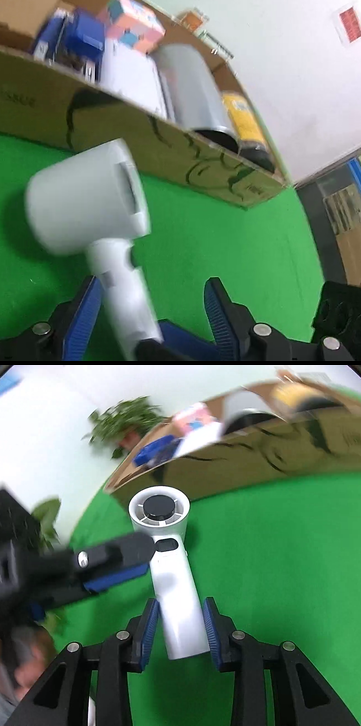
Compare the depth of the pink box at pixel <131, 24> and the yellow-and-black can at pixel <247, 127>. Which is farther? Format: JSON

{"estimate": "yellow-and-black can"}

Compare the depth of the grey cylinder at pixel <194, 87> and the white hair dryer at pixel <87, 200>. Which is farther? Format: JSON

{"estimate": "grey cylinder"}

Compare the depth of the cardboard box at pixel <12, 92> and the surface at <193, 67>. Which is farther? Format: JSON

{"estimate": "surface at <193, 67>"}

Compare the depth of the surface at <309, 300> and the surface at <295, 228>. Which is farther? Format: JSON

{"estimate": "surface at <295, 228>"}

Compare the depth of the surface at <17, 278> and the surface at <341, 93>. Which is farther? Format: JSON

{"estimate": "surface at <341, 93>"}

